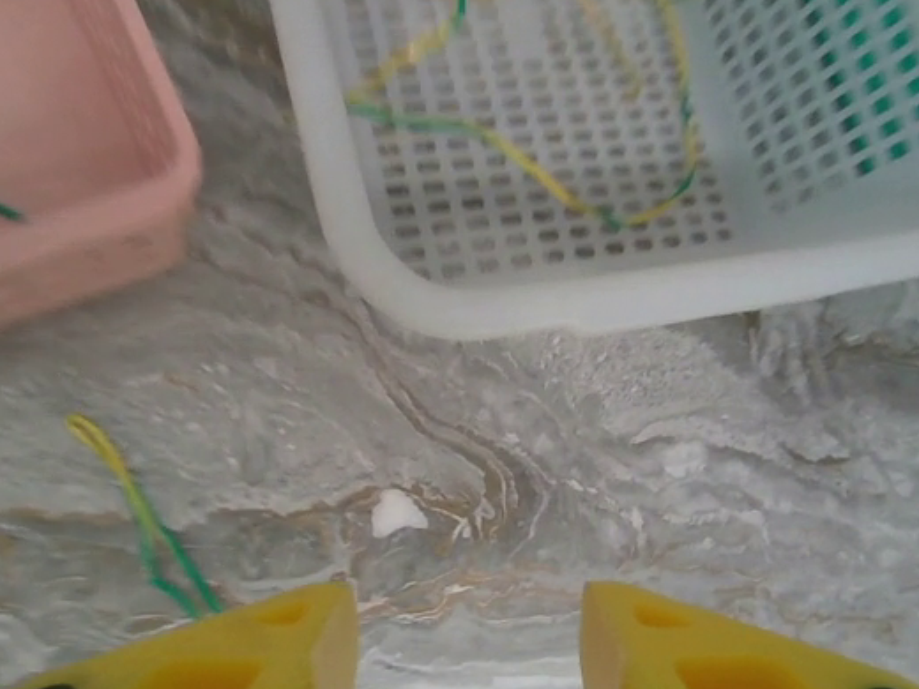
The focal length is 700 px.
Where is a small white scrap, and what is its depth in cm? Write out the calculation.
Pixel: (396, 513)
Endpoints: (371, 516), (418, 506)
Apparent size = √((418 − 371)² + (516 − 506)²) = 48 px
Physical size ≈ 1.8 cm
Depth = focal length × physical size ÷ apparent size = 700 × 1.8 ÷ 48 = 26.2 cm
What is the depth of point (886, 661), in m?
0.317
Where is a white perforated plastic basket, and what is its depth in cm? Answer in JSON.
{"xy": [859, 168], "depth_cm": 29.9}
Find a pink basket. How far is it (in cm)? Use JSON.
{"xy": [27, 80], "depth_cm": 26.1}
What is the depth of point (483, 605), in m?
0.270
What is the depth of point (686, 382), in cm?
32.0
